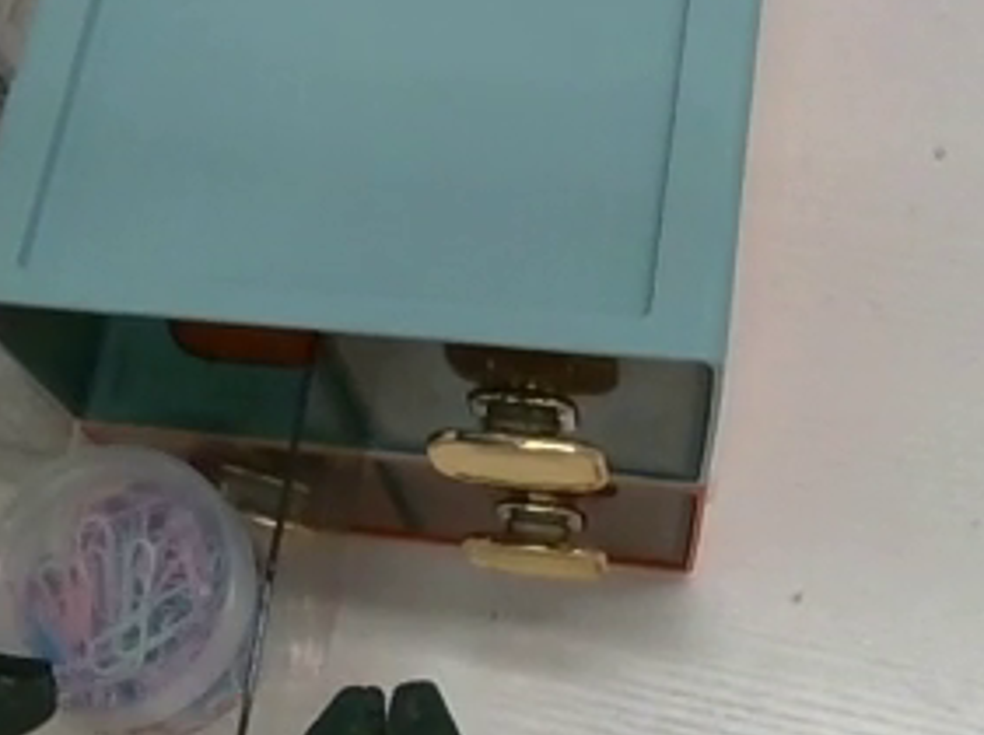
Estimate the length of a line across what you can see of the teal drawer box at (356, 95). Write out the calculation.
Physical span ≈ 15.8 cm
Endpoints: (27, 62), (745, 135)
Span in pixels = √((745 − 27)² + (135 − 62)²) = 722 px
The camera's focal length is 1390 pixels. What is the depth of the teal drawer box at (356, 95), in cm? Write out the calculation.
Depth = focal length × physical span ÷ span in pixels = 1390 × 15.8 ÷ 722 = 30.4 cm
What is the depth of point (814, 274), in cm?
42.9
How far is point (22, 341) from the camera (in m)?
0.317
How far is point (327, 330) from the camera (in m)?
0.279
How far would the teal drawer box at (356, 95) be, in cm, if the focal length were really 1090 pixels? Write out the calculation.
Depth = focal length × physical span ÷ span in pixels = 1090 × 15.8 ÷ 722 = 23.9 cm
